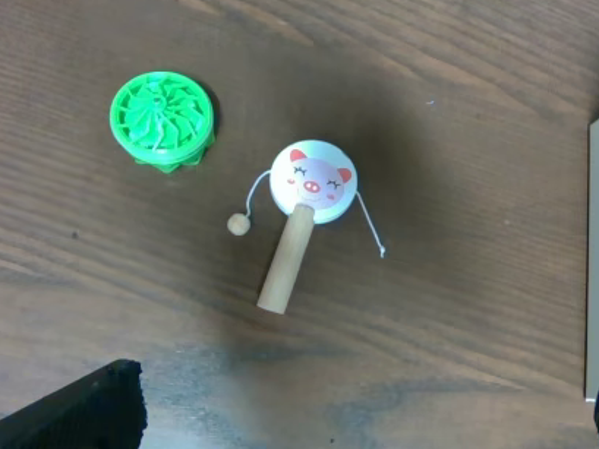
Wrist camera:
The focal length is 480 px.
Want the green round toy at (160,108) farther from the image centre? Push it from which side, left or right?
right
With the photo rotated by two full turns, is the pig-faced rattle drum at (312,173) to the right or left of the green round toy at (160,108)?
right
